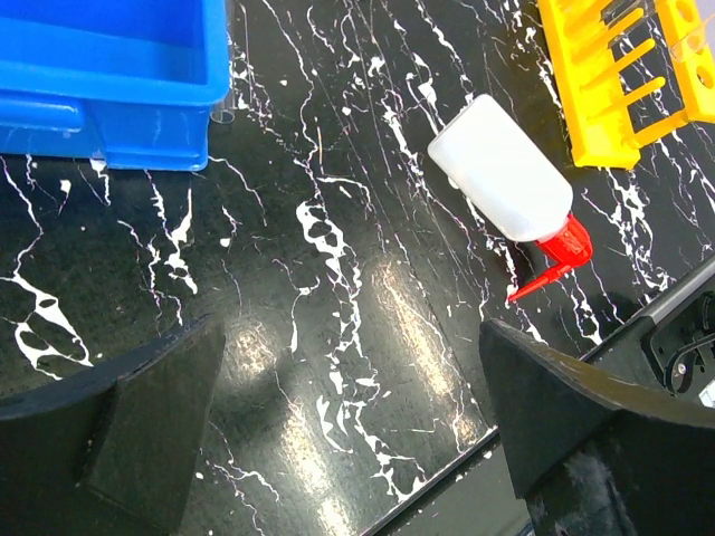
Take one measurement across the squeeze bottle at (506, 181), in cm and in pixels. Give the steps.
True span: about 14.8 cm
Edges: (465, 108), (559, 277)
Span in the image = sqrt((559 - 465)^2 + (277 - 108)^2) = 193 px
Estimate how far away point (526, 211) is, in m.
0.311
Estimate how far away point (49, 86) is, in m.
0.170
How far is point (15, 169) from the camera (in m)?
0.233
